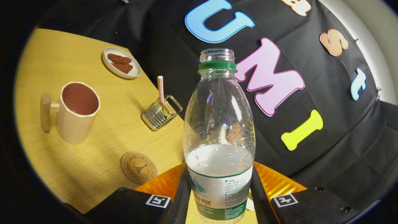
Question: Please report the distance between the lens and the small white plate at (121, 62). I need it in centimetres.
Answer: Somewhere near 56.3 centimetres.

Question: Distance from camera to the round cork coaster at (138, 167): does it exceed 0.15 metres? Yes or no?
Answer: Yes.

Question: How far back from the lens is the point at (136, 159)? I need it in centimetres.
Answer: Roughly 30.2 centimetres.

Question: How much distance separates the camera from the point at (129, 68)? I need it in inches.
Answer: 23.2 inches.

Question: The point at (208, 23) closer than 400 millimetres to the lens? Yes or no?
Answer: No.

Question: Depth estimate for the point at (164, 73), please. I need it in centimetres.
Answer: Depth: 68.7 centimetres.

